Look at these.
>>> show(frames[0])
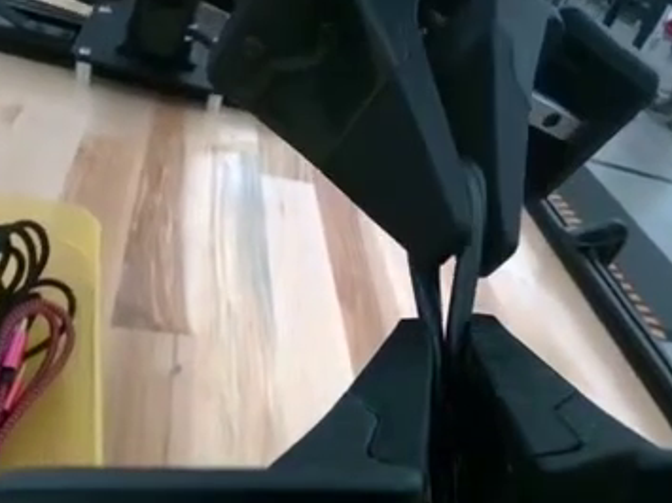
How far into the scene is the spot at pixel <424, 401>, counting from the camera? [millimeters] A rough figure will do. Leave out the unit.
73
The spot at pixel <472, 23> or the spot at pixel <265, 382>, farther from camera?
spot at pixel <265, 382>
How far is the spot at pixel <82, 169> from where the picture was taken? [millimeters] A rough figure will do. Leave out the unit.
420
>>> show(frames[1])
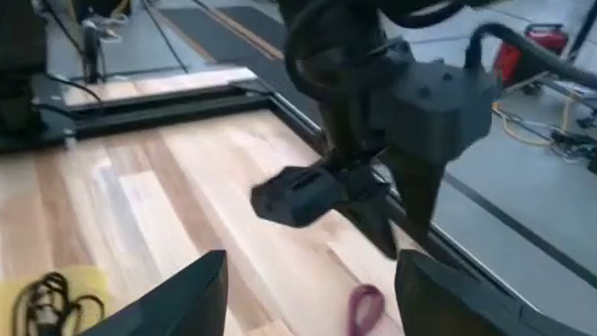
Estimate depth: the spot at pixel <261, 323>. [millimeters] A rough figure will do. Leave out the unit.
371
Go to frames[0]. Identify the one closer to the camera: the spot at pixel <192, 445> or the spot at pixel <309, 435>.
spot at pixel <309, 435>
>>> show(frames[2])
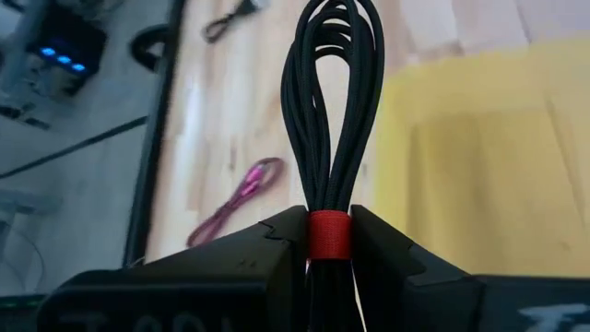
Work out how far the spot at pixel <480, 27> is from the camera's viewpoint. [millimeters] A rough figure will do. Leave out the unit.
254
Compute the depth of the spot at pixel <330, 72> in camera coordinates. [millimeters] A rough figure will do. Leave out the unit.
324
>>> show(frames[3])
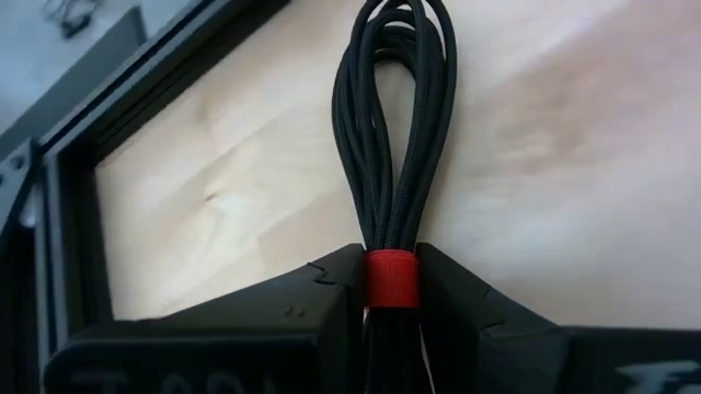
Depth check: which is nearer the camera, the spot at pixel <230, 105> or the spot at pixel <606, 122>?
spot at pixel <606, 122>
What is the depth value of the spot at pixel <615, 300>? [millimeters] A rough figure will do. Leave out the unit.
91
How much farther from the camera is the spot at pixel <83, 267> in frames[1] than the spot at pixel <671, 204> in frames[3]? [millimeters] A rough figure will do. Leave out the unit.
303
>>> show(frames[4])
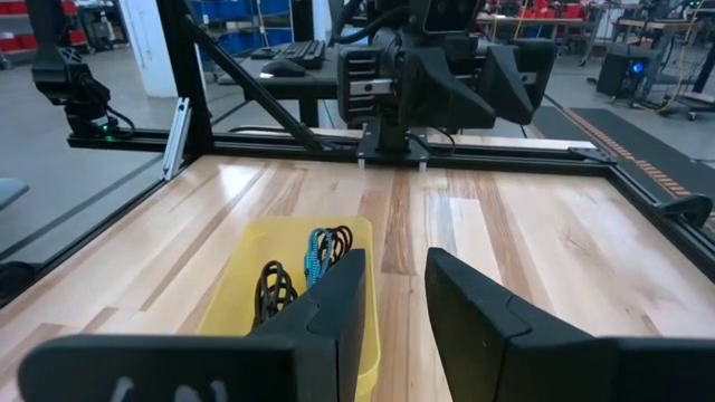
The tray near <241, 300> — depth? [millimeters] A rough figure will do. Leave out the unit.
321
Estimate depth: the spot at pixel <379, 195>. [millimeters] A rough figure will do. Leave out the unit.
555
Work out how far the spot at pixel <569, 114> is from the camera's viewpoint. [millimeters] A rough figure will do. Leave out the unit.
3703
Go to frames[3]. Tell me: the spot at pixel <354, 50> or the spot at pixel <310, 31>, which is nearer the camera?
spot at pixel <354, 50>
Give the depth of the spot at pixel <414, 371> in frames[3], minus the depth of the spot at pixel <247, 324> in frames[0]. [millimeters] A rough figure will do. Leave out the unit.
-264
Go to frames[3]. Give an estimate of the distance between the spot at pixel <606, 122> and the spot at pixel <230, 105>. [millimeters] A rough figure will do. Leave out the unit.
146
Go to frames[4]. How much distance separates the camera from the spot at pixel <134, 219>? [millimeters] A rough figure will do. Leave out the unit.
491
